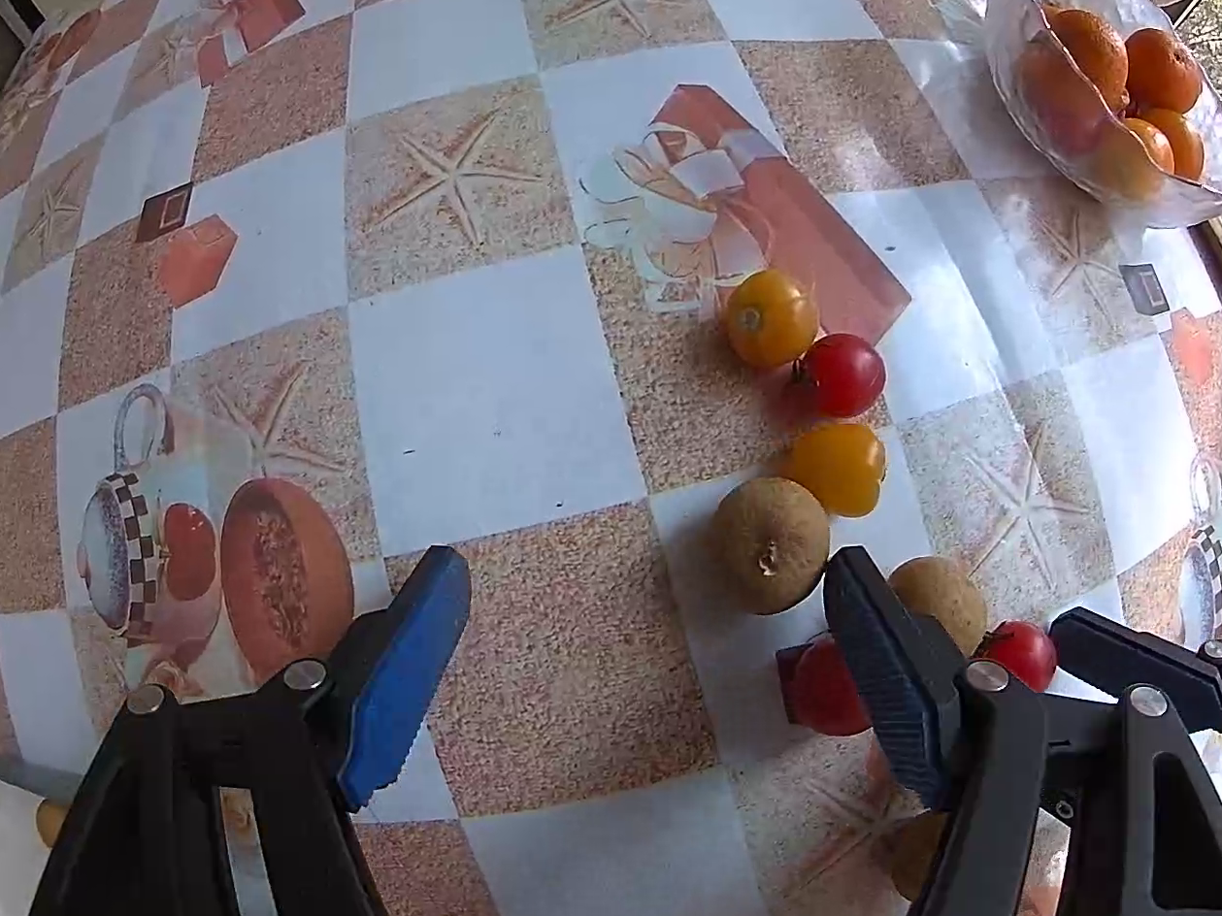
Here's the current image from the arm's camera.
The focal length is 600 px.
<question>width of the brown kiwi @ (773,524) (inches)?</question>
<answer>Roughly 1 inch.</answer>
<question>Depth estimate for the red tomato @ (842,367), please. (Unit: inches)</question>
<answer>Roughly 5 inches.</answer>
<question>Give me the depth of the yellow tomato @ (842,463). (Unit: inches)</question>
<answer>Roughly 5 inches.</answer>
